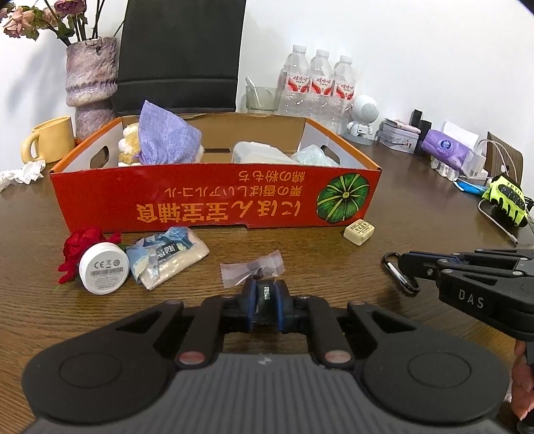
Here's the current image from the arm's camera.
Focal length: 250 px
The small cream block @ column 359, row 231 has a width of 2.6 centimeters.
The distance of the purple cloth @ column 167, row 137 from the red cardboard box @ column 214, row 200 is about 13.5 centimeters.
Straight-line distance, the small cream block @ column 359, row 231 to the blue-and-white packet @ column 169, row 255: 18.4 centimeters.
